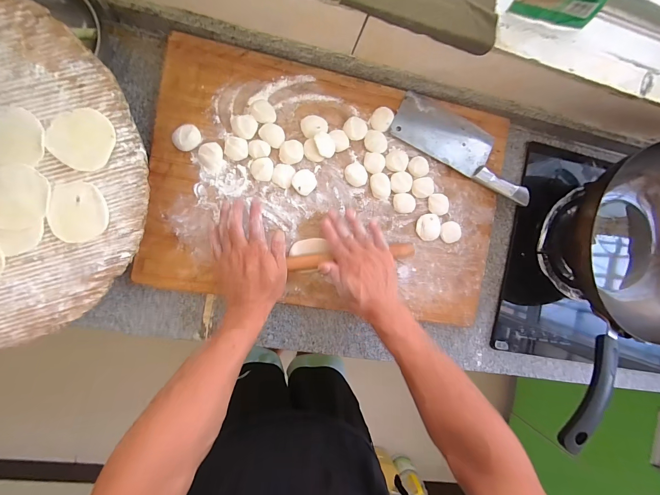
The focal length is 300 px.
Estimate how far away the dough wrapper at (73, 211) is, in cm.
36.6
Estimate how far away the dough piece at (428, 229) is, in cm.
53.6
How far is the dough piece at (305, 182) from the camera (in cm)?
49.9
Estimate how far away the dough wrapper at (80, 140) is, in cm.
36.3
